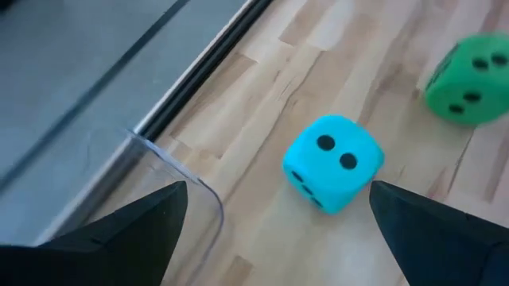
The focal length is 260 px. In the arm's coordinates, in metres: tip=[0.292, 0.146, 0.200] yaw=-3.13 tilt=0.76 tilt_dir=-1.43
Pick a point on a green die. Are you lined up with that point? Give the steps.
Green die: pixel (467, 88)
Spot straight below the gripper: (288, 232)
Error right in the image ≈ 0.209 m
Error up in the image ≈ 0.146 m
Image right, in the arm's axes = (cos(yaw), sin(yaw)) = (cos(-3.13), sin(-3.13)) = (-1.000, -0.012)
Image up, in the arm's axes = (-sin(yaw), cos(yaw)) = (0.012, -1.000)
Move = error right × image right + error up × image up = 0.209 × (-1.000, -0.012) + 0.146 × (0.012, -1.000) = (-0.207, -0.149) m
Goal = tip + move = (0.292, 0.146) + (-0.207, -0.149) = (0.085, -0.003) m
Distance to move = √((-0.207)² + (-0.149)²) = 0.255 m
Lined up (within 0.02 m)? 0.255 ≥ 0.02, so no
